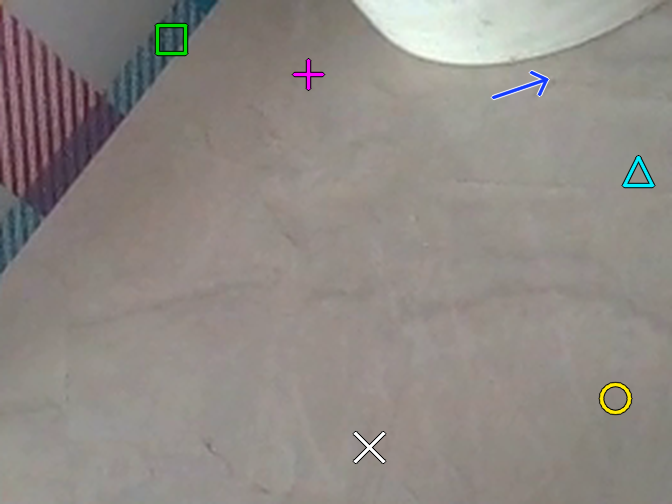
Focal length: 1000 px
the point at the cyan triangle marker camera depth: 38.0 centimetres.
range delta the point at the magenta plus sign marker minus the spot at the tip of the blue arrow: 9.3 centimetres.
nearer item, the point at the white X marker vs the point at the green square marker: The point at the white X marker.
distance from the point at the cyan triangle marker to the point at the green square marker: 38.9 centimetres.
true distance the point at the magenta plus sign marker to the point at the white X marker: 22.1 centimetres.
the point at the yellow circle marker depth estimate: 33.5 centimetres.
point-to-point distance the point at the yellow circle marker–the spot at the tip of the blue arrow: 15.3 centimetres.
